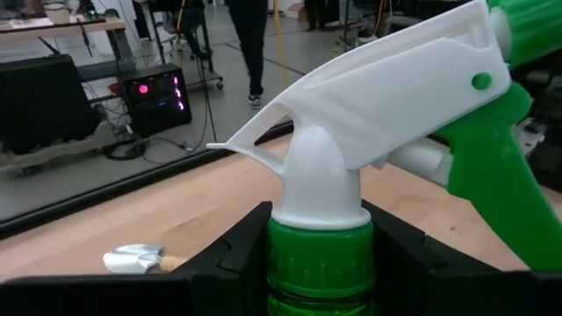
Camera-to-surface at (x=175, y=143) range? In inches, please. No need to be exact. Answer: 86 inches
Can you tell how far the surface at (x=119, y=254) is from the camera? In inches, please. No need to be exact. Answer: 13 inches
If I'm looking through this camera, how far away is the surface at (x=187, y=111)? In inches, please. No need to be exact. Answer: 98 inches
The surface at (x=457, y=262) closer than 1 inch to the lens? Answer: No
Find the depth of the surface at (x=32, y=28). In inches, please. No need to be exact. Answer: 68 inches
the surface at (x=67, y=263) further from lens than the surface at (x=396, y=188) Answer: No
